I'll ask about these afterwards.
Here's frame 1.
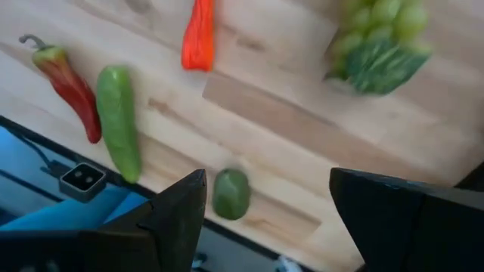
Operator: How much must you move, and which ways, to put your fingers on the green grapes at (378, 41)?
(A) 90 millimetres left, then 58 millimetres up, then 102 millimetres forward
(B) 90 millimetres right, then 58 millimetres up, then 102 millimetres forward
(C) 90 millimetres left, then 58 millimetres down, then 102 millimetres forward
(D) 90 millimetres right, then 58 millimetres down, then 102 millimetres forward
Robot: B
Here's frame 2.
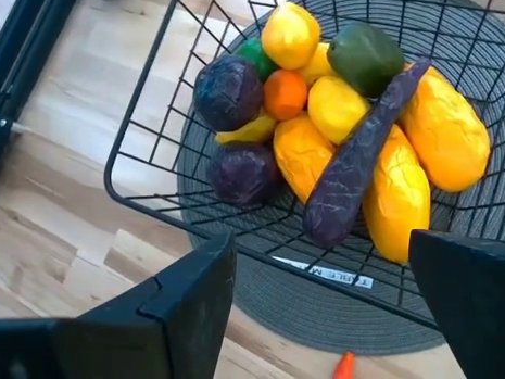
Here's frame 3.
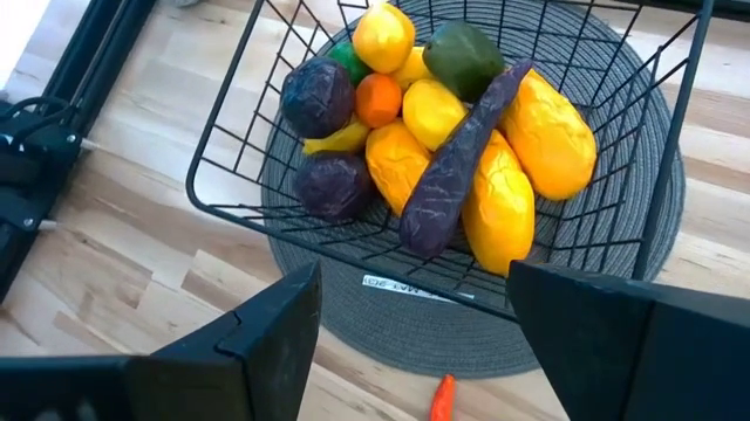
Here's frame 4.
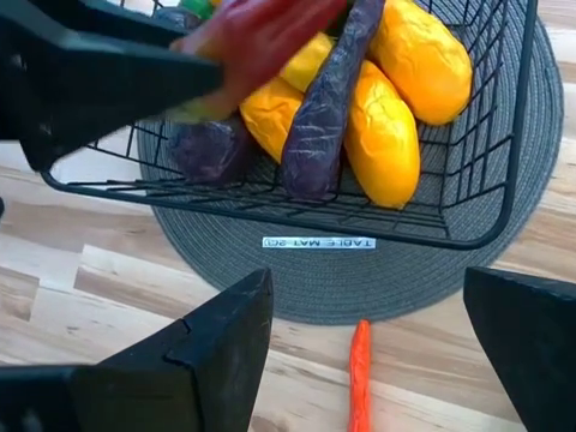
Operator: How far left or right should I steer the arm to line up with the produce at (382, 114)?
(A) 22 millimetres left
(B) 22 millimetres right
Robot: B
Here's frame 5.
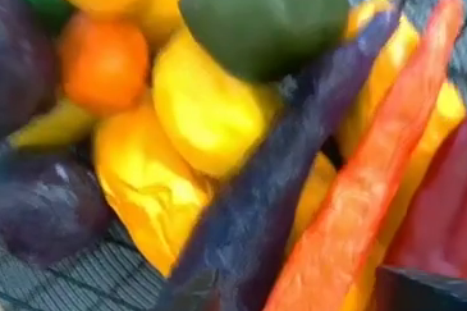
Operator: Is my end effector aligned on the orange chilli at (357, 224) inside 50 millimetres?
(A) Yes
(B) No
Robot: A
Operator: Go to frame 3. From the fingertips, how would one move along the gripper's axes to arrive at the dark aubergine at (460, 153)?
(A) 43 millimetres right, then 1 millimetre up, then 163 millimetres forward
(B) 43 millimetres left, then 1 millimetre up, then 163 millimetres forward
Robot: A
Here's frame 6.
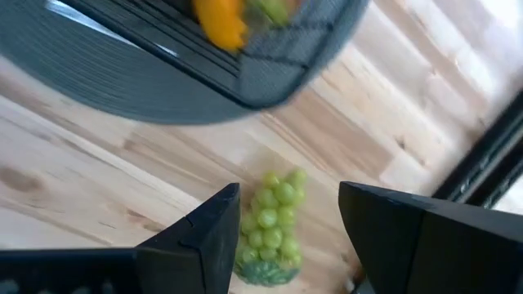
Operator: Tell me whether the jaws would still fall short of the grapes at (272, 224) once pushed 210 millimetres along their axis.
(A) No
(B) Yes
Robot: A
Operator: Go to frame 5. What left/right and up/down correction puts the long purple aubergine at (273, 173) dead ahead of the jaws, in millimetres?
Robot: 6 millimetres left, then 17 millimetres up
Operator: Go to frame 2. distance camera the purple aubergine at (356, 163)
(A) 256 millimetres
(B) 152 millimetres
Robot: A
